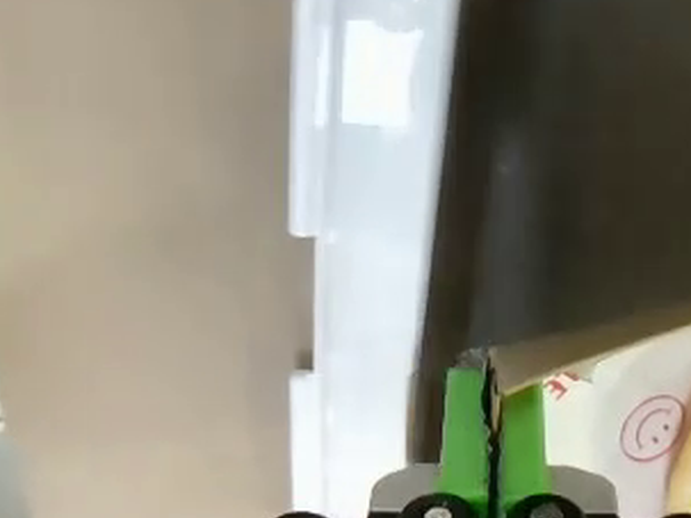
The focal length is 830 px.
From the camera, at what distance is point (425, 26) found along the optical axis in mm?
440

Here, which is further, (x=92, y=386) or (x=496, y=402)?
(x=92, y=386)

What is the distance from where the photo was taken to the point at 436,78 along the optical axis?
453 mm

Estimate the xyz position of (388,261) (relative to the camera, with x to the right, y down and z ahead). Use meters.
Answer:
(0.026, 0.002, 0.509)

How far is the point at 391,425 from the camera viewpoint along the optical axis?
0.566 m

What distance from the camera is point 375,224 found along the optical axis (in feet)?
1.633

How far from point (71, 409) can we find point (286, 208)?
0.245 meters

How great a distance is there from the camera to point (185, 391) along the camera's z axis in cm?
57.9

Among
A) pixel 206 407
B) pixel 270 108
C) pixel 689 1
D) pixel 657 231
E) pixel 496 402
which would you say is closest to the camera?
pixel 496 402

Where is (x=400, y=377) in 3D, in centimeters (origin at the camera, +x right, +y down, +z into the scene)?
(3.6, 7.9, 54.7)

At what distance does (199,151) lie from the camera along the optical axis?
0.495m

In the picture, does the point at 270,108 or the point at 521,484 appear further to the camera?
the point at 270,108

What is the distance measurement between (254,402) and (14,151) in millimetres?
237

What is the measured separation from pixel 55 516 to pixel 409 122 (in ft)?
1.506

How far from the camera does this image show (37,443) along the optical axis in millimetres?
622

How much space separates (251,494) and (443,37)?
0.373 m

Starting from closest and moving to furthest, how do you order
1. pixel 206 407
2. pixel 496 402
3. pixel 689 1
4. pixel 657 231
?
pixel 496 402 → pixel 689 1 → pixel 657 231 → pixel 206 407

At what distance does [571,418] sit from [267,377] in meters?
0.424

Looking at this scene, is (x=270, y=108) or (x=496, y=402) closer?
(x=496, y=402)

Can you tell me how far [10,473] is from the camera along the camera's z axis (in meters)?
1.963

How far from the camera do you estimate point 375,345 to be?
21.14 inches

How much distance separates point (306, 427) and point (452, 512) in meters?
0.458

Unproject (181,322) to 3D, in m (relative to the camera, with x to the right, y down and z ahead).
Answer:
(-0.112, 0.044, 0.553)
